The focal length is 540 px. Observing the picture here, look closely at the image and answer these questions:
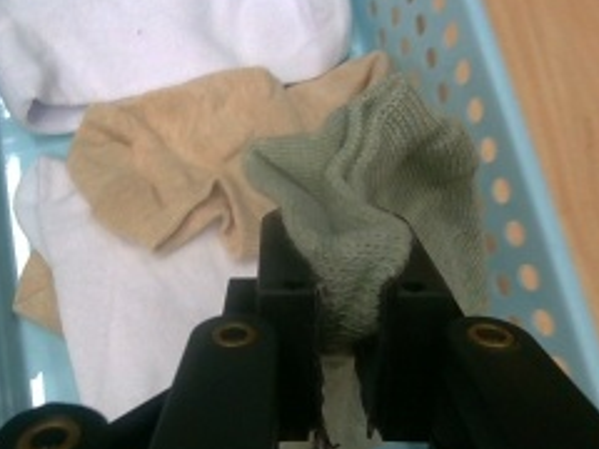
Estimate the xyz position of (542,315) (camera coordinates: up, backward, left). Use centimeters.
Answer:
(-2.9, -17.7, -7.8)

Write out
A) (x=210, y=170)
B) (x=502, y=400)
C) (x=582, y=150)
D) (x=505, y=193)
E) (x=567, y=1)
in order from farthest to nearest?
1. (x=567, y=1)
2. (x=582, y=150)
3. (x=210, y=170)
4. (x=505, y=193)
5. (x=502, y=400)

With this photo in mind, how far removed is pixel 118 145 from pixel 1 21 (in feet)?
0.239

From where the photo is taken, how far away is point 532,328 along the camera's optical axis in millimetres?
182

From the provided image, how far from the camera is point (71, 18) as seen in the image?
234 millimetres

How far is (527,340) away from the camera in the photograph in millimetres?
72

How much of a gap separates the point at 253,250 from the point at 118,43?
11.1 cm

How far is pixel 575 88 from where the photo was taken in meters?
0.289

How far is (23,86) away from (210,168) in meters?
0.081

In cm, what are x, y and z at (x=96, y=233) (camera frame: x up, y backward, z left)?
(-0.3, -20.3, 7.7)

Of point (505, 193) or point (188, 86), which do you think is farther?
point (188, 86)

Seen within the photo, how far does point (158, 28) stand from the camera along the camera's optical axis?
241 millimetres

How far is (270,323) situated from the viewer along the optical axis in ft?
0.258

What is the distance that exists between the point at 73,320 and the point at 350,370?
133mm

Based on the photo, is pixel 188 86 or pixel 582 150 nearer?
pixel 188 86

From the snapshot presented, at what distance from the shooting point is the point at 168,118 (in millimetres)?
228

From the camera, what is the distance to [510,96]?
0.181 meters

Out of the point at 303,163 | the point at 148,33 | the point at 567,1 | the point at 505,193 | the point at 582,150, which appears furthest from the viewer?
the point at 567,1

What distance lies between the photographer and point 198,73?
235mm

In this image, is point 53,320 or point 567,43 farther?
point 567,43

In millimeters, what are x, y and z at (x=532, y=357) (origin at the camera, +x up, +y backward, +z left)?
(-17, -68, -29)

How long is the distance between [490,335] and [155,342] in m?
0.145

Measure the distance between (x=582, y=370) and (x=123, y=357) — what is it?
149mm
